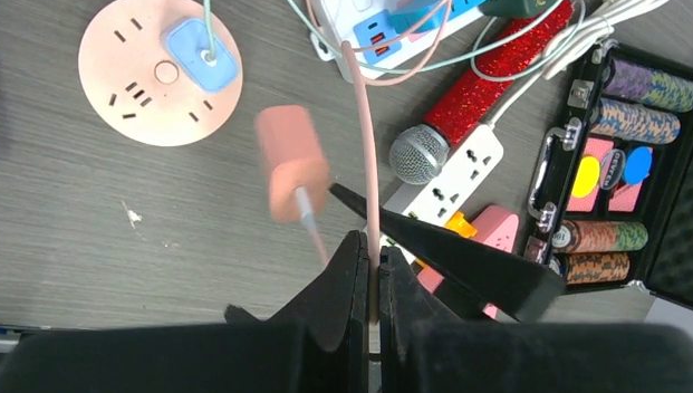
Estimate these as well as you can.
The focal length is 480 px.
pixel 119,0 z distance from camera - 30.6 cm.
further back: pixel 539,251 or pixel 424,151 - Pixel 539,251.
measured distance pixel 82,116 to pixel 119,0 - 8.7 cm.
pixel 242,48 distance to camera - 37.2 cm.
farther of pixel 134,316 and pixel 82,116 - Pixel 134,316.
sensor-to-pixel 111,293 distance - 39.2 cm.
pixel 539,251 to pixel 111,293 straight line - 42.7 cm.
